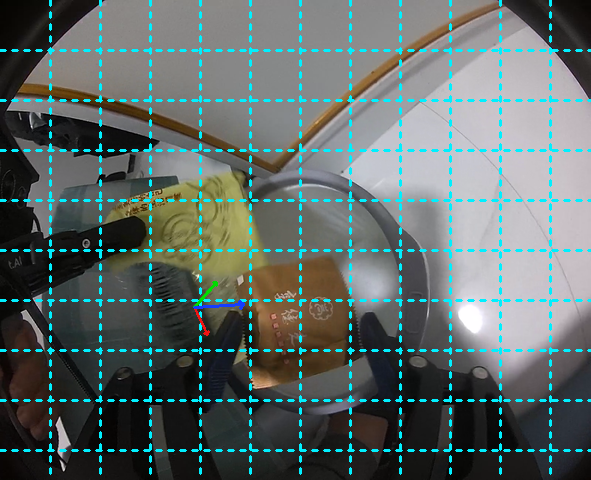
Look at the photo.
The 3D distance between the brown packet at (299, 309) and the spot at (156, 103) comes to 0.23 m.
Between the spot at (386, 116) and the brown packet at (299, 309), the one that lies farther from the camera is the spot at (386, 116).
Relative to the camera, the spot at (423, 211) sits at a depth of 0.31 m.
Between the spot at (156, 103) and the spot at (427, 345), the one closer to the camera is the spot at (156, 103).
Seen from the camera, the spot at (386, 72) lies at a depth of 0.22 m.
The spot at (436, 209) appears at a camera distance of 0.30 m.
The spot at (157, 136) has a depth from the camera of 0.18 m.
